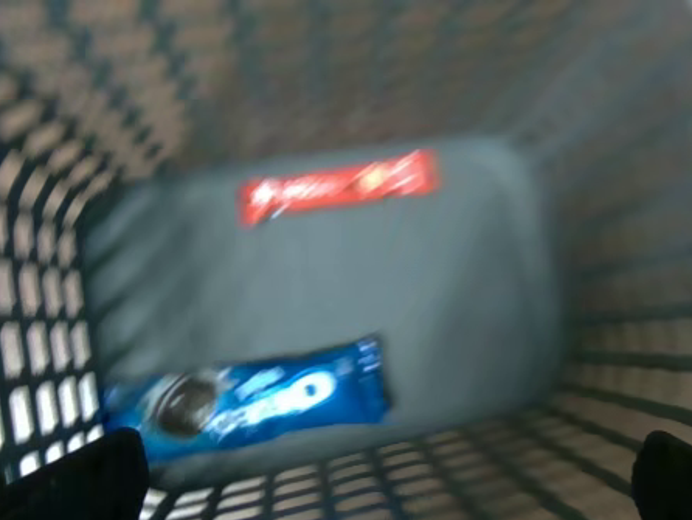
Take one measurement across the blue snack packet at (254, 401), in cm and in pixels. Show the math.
Actual size ≈ 19.4 cm
Endpoints: (106, 428), (379, 379)
Apparent size = √((379 − 106)² + (428 − 379)²) = 277 px
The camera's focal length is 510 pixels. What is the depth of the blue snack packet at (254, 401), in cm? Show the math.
Distance from the camera = focal length × actual size / apparent size = 510 × 19.4 / 277 = 35.7 cm
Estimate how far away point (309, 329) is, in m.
0.387
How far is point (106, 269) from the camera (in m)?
0.369
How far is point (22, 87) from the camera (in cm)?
24.5
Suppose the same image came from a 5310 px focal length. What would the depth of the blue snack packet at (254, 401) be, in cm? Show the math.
Distance from the camera = focal length × actual size / apparent size = 5310 × 19.4 / 277 = 371.9 cm
